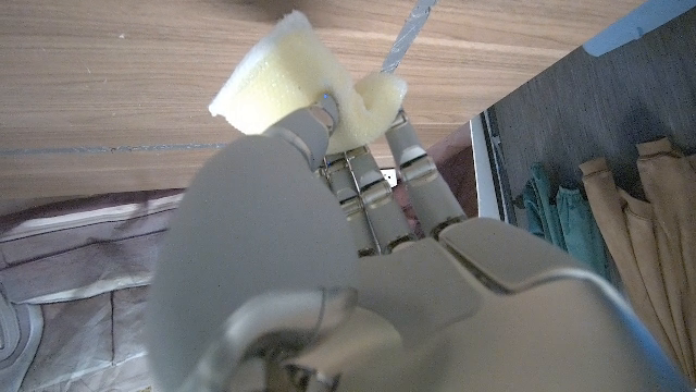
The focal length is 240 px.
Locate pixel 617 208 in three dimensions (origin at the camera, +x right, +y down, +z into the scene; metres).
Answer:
(1.188, 0.023, 1.048)

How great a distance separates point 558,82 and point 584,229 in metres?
0.71

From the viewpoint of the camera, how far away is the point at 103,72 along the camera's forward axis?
0.23 m

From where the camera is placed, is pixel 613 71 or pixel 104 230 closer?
pixel 104 230

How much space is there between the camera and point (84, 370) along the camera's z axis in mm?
519

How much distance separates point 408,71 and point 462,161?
1.877ft

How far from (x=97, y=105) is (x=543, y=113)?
72.20 inches

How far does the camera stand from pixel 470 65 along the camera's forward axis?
289 mm

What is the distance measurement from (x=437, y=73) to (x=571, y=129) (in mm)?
1414

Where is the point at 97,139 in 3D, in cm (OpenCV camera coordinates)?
(-35.0, -8.2, 34.6)

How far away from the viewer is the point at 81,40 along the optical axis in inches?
7.64

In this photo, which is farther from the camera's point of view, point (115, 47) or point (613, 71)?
point (613, 71)

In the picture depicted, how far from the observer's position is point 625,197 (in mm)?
1022

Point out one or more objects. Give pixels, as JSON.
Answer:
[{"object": "sponge", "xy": [296, 85]}]

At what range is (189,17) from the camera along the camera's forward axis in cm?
18.7

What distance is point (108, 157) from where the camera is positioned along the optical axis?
0.40 meters

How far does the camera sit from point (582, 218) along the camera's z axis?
1.16m

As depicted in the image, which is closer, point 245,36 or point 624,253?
point 245,36
